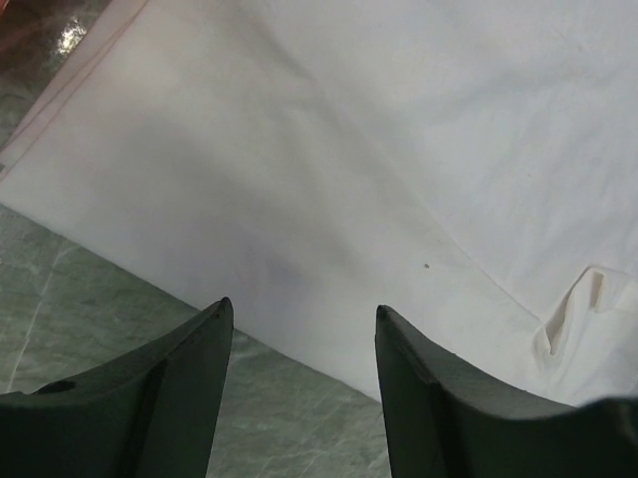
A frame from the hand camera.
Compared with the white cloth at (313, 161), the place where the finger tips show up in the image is lower.
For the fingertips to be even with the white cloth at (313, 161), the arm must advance 9 cm.
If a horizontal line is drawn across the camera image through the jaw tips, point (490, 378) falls below it.
